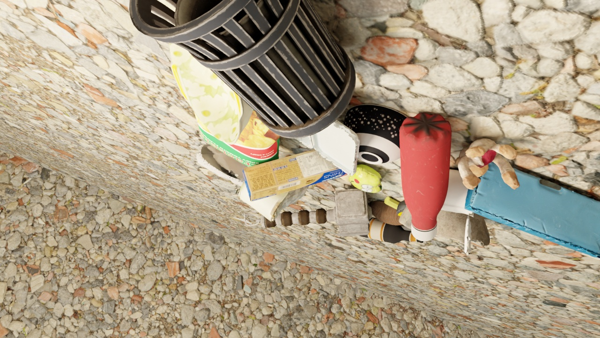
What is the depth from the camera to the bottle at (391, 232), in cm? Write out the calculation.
Edges: (368, 226), (423, 242)
Physical size across the line of sight: about 16.0 cm
Size in pixels = sqrt((423 - 368)^2 + (242 - 226)^2) = 57 px
Focal length: about 430 px
Distance = focal length * physical size / size in pixels = 430 * 16.0 / 57 = 120.7 cm
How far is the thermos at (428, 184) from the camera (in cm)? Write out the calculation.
Edges: (425, 112), (425, 241)
Physical size across the line of sight: about 20.8 cm
Size in pixels = 241 - 112 = 129 px
Distance = focal length * physical size / size in pixels = 430 * 20.8 / 129 = 69.3 cm
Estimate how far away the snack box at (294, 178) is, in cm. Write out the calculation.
Edges: (249, 197), (343, 171)
Physical size across the line of sight: about 19.0 cm
Size in pixels = sqrt((343 - 249)^2 + (197 - 171)^2) = 98 px
Distance = focal length * physical size / size in pixels = 430 * 19.0 / 98 = 83.4 cm
